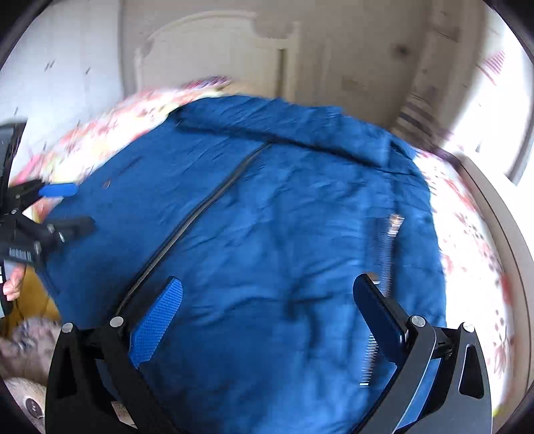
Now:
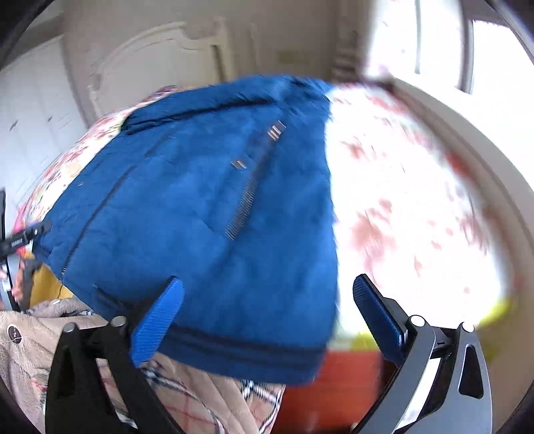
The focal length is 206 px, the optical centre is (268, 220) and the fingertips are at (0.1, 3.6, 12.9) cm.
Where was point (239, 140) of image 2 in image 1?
[358, 227]
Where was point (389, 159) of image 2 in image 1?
[468, 278]
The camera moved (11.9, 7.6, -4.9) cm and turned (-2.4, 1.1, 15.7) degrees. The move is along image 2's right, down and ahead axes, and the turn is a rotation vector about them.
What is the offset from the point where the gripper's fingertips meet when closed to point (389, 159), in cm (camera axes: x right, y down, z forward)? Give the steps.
Match in image 1: (468, 278)
Lens distortion: too large to triangulate
Estimated depth: about 22.0 cm
Right of the camera: about 15.3 cm
Down from the camera: about -7.8 cm
From the fingertips = (right, down, depth) - fingertips = (15.3, -7.8, 22.0) - (0.1, 3.6, 12.9) = (15.2, -11.4, 9.1) cm
If I closed now, would that point be between the fingertips? no
